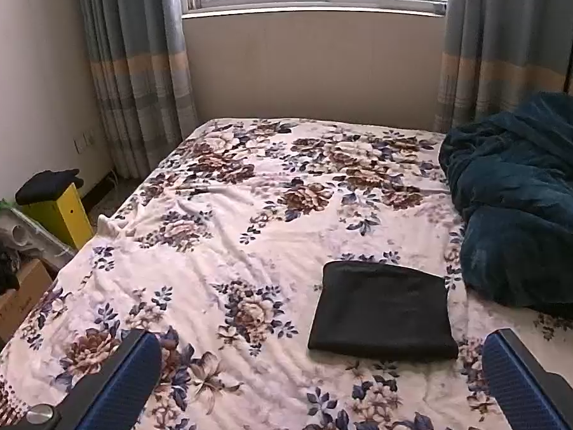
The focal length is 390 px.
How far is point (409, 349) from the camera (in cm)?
76.9
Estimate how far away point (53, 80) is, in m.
1.667
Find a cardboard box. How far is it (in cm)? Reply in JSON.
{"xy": [6, 303], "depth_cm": 115.1}
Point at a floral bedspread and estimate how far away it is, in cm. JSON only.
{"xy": [254, 243], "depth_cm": 106.3}
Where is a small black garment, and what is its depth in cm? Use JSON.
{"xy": [384, 313], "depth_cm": 84.8}
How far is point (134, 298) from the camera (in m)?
0.880
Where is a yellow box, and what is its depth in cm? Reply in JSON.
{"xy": [60, 218], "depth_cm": 153.0}
